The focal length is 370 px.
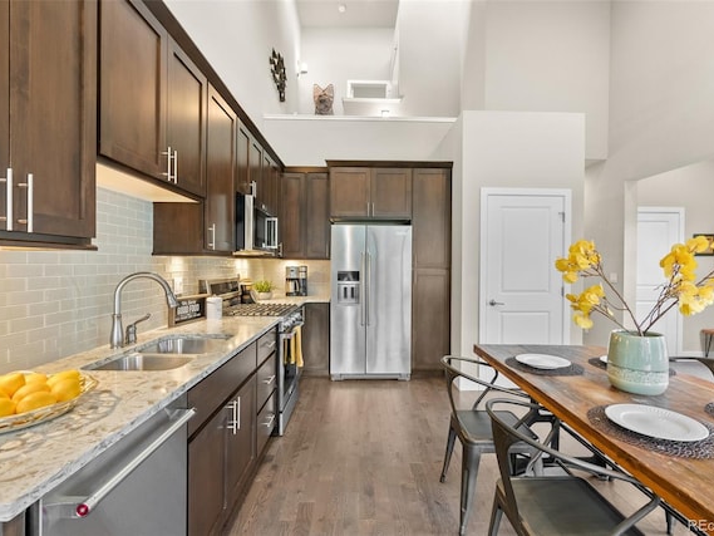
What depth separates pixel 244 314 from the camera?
3.22m

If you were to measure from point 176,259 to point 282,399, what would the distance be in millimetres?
1372

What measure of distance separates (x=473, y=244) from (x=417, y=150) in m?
1.96

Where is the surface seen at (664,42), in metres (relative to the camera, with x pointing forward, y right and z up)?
(4.27, 3.59, 2.64)

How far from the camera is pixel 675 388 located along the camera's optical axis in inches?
62.6

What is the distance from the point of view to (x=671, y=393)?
1.52m

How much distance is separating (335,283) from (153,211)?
2239 mm

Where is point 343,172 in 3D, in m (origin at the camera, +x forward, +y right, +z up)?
(4.55, -0.16, 1.16)

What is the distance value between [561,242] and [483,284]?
964mm

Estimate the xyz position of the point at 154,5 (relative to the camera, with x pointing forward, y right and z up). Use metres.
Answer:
(1.69, -0.90, 1.16)

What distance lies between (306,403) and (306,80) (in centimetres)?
575

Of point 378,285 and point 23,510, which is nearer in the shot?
point 23,510

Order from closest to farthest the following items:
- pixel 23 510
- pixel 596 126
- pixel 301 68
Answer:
1. pixel 23 510
2. pixel 596 126
3. pixel 301 68

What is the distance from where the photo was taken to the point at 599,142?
513 centimetres

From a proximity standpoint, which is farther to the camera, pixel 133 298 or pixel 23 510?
pixel 133 298

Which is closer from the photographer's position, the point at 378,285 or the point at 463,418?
the point at 463,418

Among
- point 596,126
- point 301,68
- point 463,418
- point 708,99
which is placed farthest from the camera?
point 301,68

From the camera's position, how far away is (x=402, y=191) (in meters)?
4.54

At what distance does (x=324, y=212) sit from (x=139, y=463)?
13.1 ft

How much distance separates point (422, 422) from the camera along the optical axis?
3.24 m

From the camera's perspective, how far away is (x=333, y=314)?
14.3 ft

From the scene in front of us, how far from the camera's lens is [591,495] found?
1370 mm

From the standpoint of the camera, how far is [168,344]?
2.24 m
